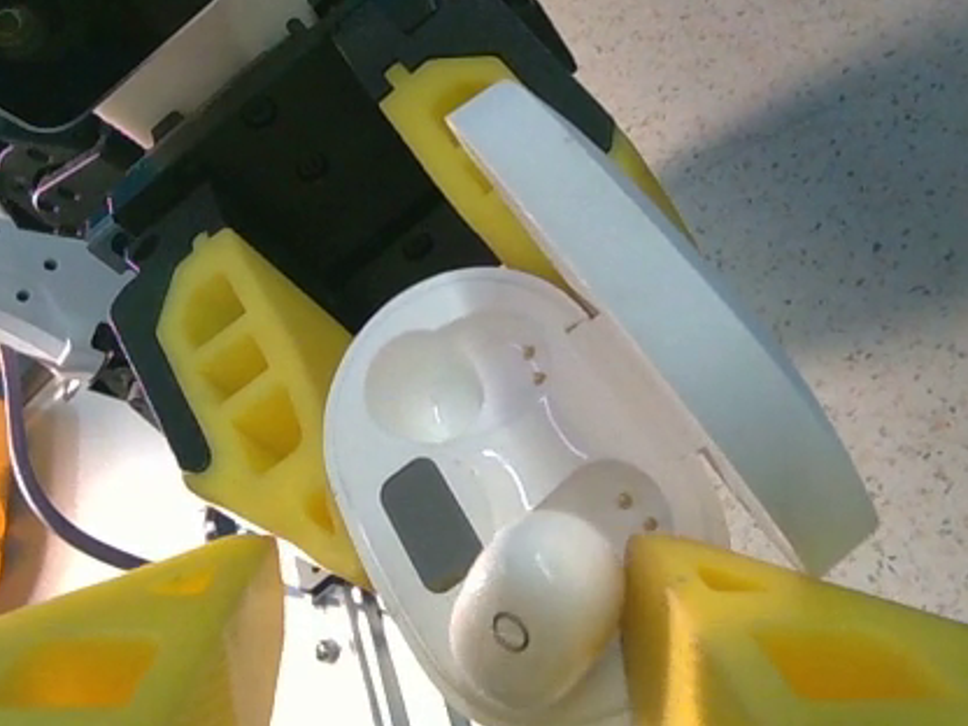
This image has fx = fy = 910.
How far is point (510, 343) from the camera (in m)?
0.108
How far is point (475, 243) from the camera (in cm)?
18.5
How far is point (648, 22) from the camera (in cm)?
52.0
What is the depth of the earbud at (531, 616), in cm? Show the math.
True span ≈ 2.0 cm
Edges: (472, 690), (599, 532)
Span in the image = √((599 − 472)² + (690 − 532)²) = 203 px
Distance = focal length × true span / span in the image = 910 × 2.0 / 203 = 9.0 cm
